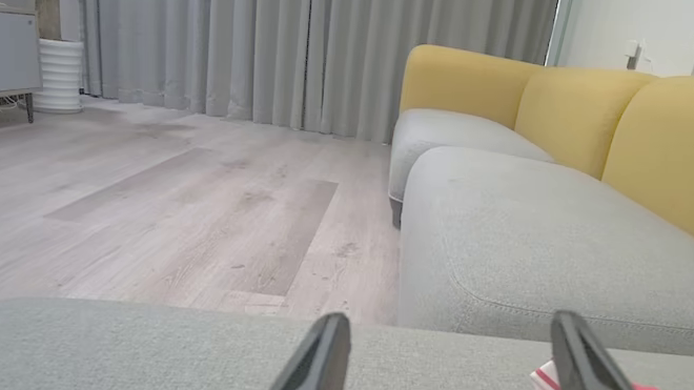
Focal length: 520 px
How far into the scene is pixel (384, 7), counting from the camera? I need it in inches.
About 137.7 in.
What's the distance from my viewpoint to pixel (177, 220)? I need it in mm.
About 1672 mm.
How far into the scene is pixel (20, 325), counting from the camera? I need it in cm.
About 37.1 cm.
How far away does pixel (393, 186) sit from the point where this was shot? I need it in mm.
About 1878 mm.
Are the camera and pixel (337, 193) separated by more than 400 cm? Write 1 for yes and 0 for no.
0
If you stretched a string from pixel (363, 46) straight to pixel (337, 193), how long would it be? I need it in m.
About 1.659 m.
